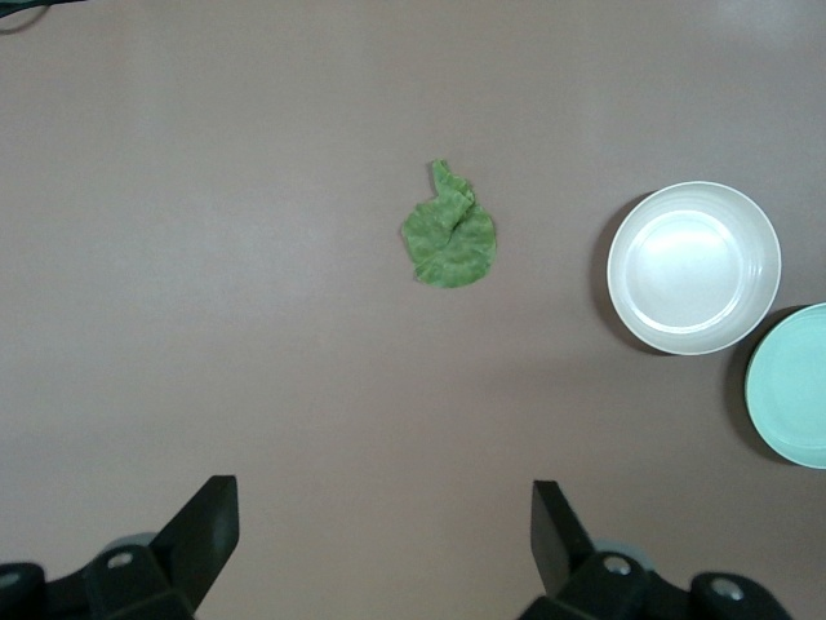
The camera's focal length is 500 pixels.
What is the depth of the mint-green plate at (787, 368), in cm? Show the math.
True span ≈ 16.2 cm
Edges: (785, 319), (785, 456)
Span in the image = 456 - 319 = 137 px
Distance from the camera = focal length × true span / span in the image = 500 × 16.2 / 137 = 59.1 cm
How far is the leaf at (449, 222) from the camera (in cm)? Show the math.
True span ≈ 9.8 cm
Edges: (405, 238), (484, 211)
Span in the image = √((484 - 405)² + (238 - 211)²) = 83 px
Distance from the camera = focal length × true span / span in the image = 500 × 9.8 / 83 = 59.0 cm
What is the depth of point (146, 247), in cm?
59.8
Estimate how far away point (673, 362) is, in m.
0.602
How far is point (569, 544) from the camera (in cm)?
11.4
